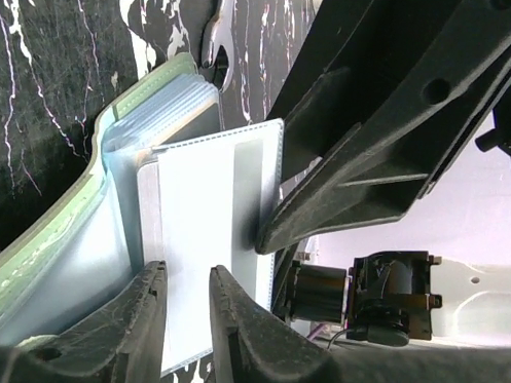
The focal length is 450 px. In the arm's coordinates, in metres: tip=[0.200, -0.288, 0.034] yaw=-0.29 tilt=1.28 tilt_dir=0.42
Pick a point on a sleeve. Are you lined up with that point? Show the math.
Sleeve: pixel (209, 199)
Going straight down, the gripper lands at: (183, 271)
Error right in the picture ≈ 0.004 m
Error up in the picture ≈ 0.024 m
Picture right, in the arm's axes = (cos(yaw), sin(yaw)) = (cos(-0.29), sin(-0.29)) = (0.958, -0.286)
Picture up, in the arm's axes = (-sin(yaw), cos(yaw)) = (0.286, 0.958)
Move = error right × picture right + error up × picture up = 0.004 × (0.958, -0.286) + 0.024 × (0.286, 0.958) = (0.011, 0.022) m
New position = tip + move = (0.200, -0.288) + (0.011, 0.022) = (0.211, -0.266) m
Length of the move = √(0.011² + 0.022²) = 0.025 m
Lined up (within 0.02 m)? 0.025 ≥ 0.02, so no
